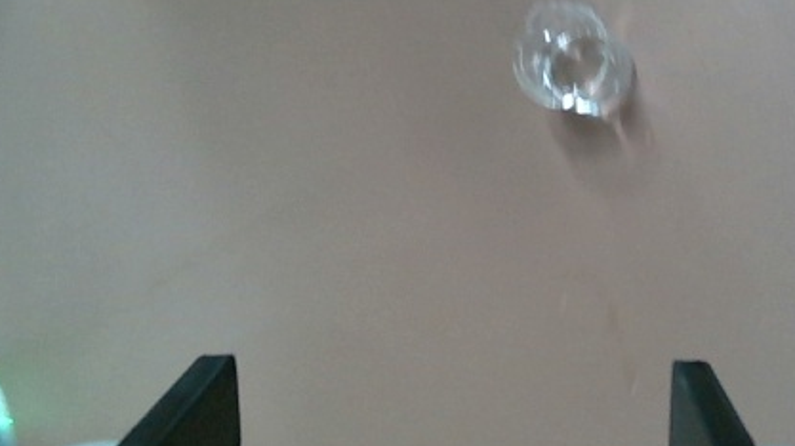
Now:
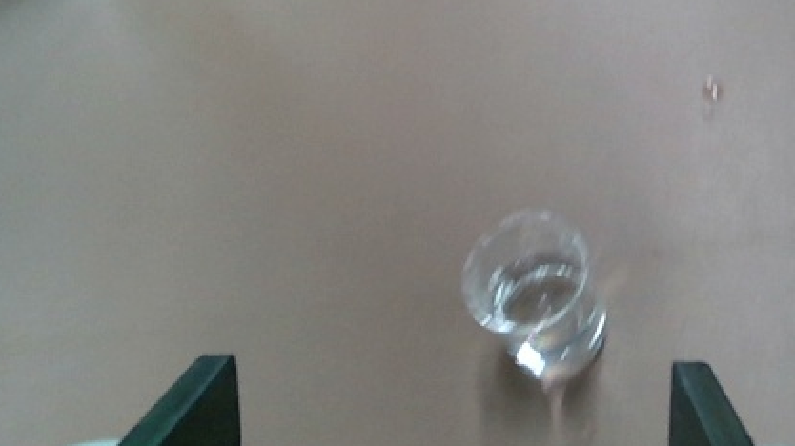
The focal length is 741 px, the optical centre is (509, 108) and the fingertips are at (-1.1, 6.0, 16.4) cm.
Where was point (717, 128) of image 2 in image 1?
out of view
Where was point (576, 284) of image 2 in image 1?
[600, 39]
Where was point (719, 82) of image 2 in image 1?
out of view
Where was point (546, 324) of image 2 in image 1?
[595, 86]
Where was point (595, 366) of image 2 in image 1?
[635, 89]
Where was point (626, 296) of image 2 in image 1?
[638, 25]
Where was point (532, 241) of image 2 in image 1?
[551, 22]
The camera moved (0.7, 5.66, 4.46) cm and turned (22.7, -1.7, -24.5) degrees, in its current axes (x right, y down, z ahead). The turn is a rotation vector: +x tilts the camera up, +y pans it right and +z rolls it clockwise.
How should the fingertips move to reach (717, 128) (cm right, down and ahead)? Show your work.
Same point in image 1: out of view, so can't triangulate
Estimated depth ≈ 36.5 cm
Right of the camera = (x - centre x) × depth / focal length = (717 - 509) × 36.5 / 741 = 10.2 cm
Down from the camera = (y - centre y) × depth / focal length = (128 - 108) × 36.5 / 741 = 1.0 cm
Offset = (right, down, depth) - fingertips = (10.2, 1.0, 36.5) - (-1.1, 6.0, 16.4) = (11.3, -5.0, 20.1) cm
Between the fingers? no
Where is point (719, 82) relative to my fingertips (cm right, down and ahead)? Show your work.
Same point in image 1: out of view, so can't triangulate
Estimated depth ≈ 38.1 cm
Right of the camera = (x - centre x) × depth / focal length = (719 - 509) × 38.1 / 741 = 10.8 cm
Down from the camera = (y - centre y) × depth / focal length = (82 - 108) × 38.1 / 741 = -1.3 cm
Offset = (right, down, depth) - fingertips = (10.8, -1.3, 38.1) - (-1.1, 6.0, 16.4) = (11.9, -7.3, 21.7) cm
Between the fingers? no
